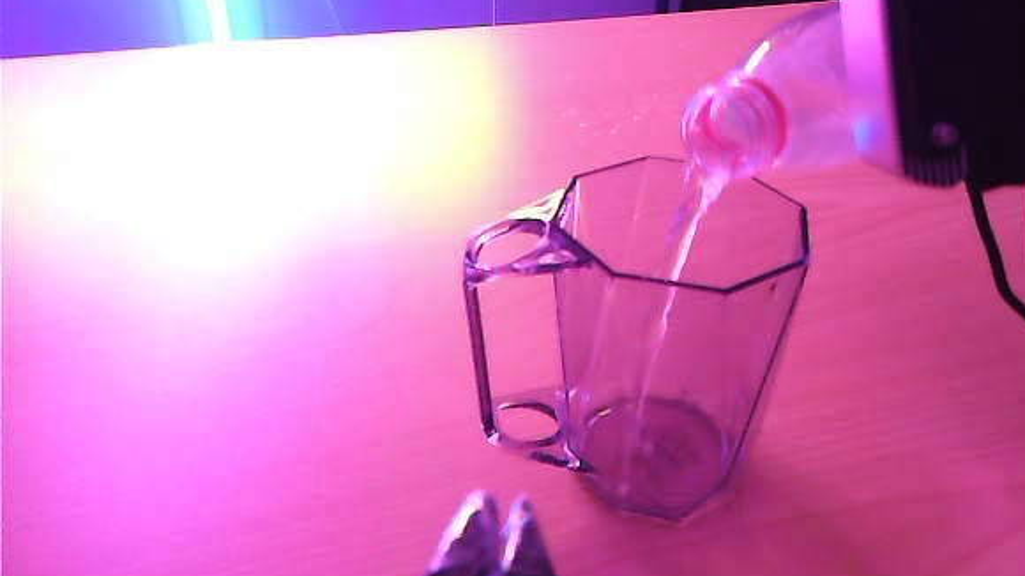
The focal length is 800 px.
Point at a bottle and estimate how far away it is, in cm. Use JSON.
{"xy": [780, 110], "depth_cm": 25.1}
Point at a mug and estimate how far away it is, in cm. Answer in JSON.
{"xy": [674, 299], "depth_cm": 21.6}
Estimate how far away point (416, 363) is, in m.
0.334
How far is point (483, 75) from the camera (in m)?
0.625
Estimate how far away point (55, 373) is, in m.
0.321
